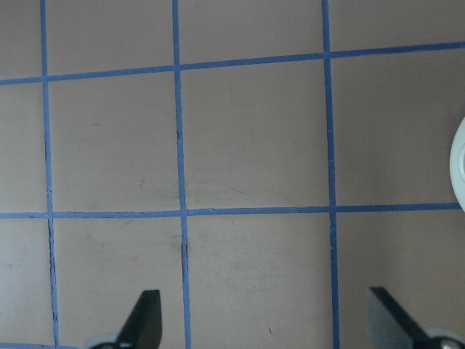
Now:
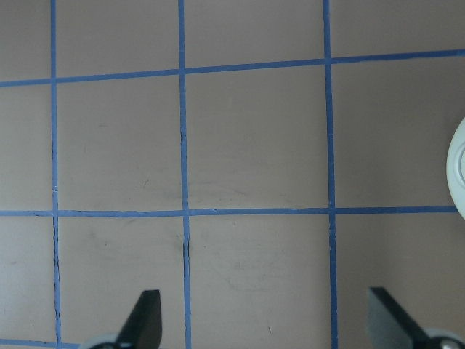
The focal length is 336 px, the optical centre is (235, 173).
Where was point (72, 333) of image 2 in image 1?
[70, 336]
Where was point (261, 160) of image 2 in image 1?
[260, 158]
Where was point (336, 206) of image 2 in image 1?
[337, 204]
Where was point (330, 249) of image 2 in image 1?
[331, 248]
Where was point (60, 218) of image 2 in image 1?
[55, 220]
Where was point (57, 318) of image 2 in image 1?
[55, 321]
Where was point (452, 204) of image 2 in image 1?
[455, 201]
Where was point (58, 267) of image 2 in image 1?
[54, 269]
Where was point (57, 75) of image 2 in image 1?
[49, 74]
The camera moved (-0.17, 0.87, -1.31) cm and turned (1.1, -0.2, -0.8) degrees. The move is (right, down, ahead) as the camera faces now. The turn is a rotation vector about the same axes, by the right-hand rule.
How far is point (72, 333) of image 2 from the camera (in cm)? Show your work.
In image 1: (70, 336)
Lens distortion: small
With the camera's turn undone = (70, 336) rotated by (-1.1, 0.2, 0.8) degrees = (68, 341)
Shift in y = 341 - 333 = 8 px, too small to triangulate
Depth by eye ~ 59.7 cm
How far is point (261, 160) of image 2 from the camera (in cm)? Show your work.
In image 1: (260, 158)
Lens distortion: small
With the camera's turn undone = (260, 158) rotated by (-1.1, 0.2, 0.8) degrees = (261, 165)
Shift in y = 165 - 160 = 5 px, too small to triangulate
Depth by eye ~ 55.0 cm
